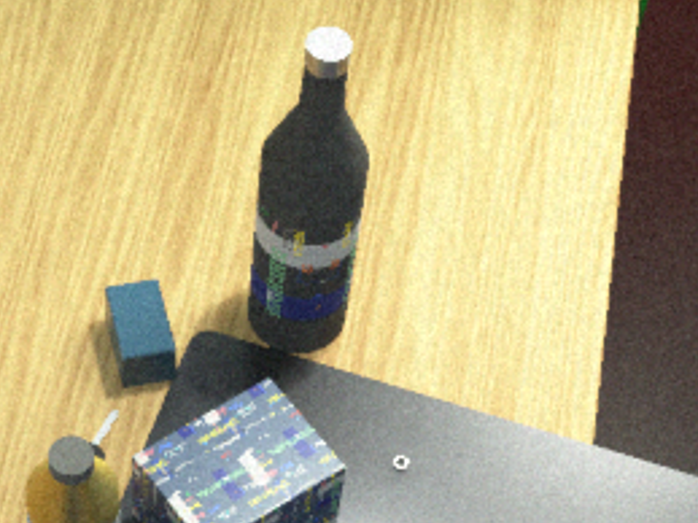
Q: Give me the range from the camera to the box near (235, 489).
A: 1.37 metres
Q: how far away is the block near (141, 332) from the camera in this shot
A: 1.49 metres
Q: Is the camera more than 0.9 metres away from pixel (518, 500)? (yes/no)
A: yes
